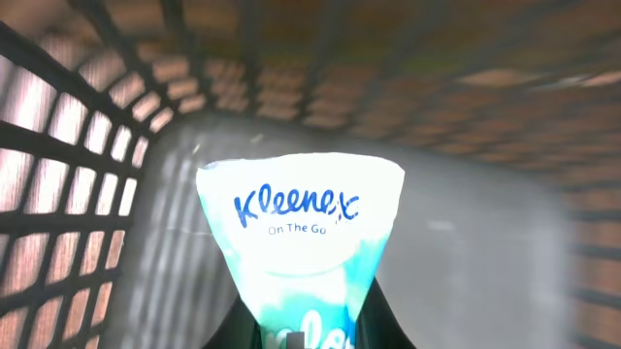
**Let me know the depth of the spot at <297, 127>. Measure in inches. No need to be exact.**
About 10in.

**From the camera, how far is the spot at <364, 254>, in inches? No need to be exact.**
About 3in.

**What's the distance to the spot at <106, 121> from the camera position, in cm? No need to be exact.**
About 18cm.

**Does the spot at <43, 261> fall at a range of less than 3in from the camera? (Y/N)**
N.

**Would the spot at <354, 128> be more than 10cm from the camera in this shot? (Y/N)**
Y.

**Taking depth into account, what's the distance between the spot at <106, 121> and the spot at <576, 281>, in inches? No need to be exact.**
About 15in.

